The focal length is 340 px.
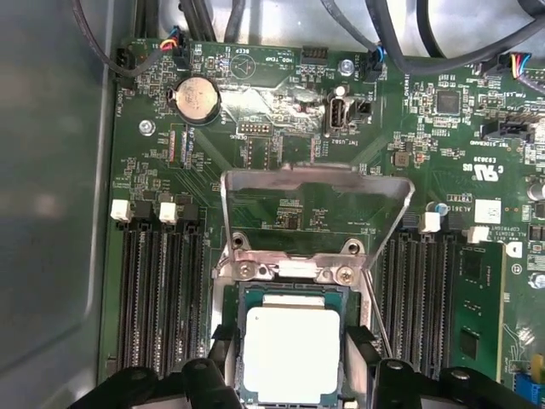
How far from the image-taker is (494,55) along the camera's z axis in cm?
16.1

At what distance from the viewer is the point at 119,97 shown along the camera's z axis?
16.4 cm

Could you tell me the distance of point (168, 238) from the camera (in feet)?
0.522

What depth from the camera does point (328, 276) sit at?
15.9 cm

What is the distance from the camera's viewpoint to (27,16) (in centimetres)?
10.7

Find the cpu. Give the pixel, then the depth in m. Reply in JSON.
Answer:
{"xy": [293, 350], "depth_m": 0.151}

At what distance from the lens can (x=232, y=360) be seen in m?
0.132

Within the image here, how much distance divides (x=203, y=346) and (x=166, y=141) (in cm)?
10.1

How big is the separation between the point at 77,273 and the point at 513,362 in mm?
211

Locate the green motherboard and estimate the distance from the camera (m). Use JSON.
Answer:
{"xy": [280, 146], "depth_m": 0.166}

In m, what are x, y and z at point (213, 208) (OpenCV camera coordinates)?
(-0.029, 0.000, 0.164)

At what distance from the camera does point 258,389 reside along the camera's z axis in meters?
0.154

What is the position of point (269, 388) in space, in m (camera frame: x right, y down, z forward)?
(-0.001, 0.083, 0.153)

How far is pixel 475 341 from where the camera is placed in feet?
0.473

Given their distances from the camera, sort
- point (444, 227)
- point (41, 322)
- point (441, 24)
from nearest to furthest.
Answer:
point (41, 322) < point (444, 227) < point (441, 24)

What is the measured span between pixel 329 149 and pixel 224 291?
86 mm

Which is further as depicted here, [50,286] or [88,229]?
[88,229]

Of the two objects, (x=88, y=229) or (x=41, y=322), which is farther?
(x=88, y=229)

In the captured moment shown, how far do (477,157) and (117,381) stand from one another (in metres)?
0.180
